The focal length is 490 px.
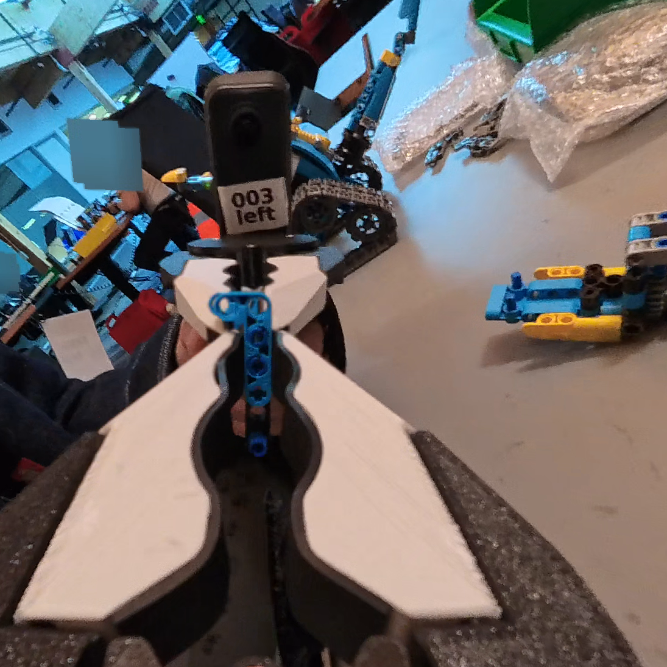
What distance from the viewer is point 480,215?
1.330 ft

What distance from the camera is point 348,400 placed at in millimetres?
104

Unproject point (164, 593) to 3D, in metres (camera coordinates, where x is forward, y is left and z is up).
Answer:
(0.060, 0.023, -0.035)

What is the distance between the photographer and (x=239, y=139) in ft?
0.89

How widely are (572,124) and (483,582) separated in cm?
35.1

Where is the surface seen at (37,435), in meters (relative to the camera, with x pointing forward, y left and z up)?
(0.327, 0.219, -0.078)

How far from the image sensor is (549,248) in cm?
32.6

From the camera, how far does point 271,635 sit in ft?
0.72

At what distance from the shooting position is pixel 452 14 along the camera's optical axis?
0.97m

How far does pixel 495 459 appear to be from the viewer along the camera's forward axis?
23.4 centimetres

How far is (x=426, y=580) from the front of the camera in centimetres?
6.7

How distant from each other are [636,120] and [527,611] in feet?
1.27

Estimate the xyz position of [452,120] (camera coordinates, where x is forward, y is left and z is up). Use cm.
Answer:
(55.3, -11.4, 20.9)

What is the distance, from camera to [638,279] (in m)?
0.22
